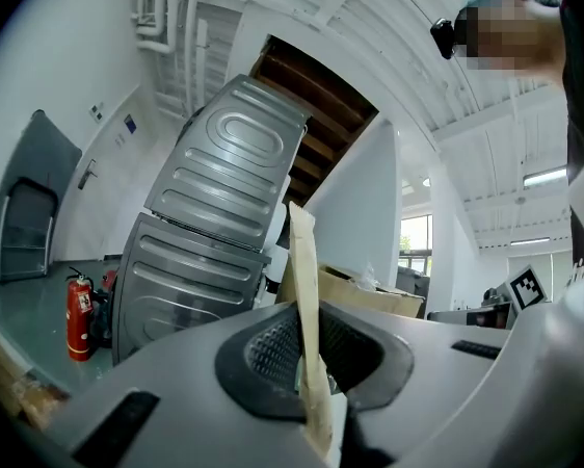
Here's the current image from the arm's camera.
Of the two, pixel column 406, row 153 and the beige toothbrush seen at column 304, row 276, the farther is pixel column 406, row 153.
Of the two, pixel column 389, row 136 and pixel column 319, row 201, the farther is pixel column 319, row 201.
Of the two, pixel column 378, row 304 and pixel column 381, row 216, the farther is pixel column 381, row 216.
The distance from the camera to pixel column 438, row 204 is 134 cm.
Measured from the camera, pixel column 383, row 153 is 123 cm away.
